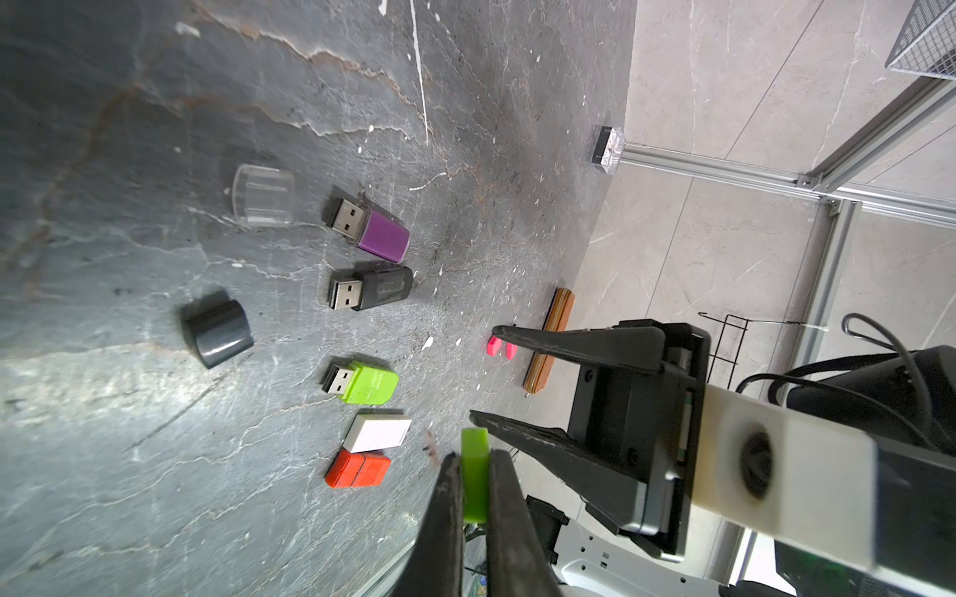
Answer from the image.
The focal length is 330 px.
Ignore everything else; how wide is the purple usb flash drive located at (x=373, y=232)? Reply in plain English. The breadth of the purple usb flash drive located at (x=373, y=232) is about 16 millimeters.
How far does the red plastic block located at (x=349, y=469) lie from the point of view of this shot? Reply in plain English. The photo places the red plastic block located at (x=349, y=469) at a depth of 186 millimeters.
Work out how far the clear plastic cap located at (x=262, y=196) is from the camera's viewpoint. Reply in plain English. The range from the camera to the clear plastic cap located at (x=262, y=196) is 100 millimeters.
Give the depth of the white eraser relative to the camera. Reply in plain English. The z-distance from the camera to the white eraser is 194 millimeters.
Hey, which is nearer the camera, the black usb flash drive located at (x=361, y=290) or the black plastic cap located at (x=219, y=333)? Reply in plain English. In the comparison between the black usb flash drive located at (x=361, y=290) and the black plastic cap located at (x=219, y=333), the closer to the camera is the black plastic cap.
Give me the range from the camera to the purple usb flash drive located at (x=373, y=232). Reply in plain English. In camera coordinates, the purple usb flash drive located at (x=373, y=232) has a depth of 145 millimeters.
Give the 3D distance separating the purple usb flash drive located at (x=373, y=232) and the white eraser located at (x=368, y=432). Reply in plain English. The purple usb flash drive located at (x=373, y=232) and the white eraser located at (x=368, y=432) are 114 millimeters apart.
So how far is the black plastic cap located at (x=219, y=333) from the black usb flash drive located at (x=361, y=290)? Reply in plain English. Between the black plastic cap located at (x=219, y=333) and the black usb flash drive located at (x=361, y=290), the distance is 58 millimeters.
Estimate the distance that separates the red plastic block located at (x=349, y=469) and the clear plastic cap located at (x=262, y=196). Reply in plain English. The red plastic block located at (x=349, y=469) and the clear plastic cap located at (x=262, y=196) sit about 148 millimeters from each other.
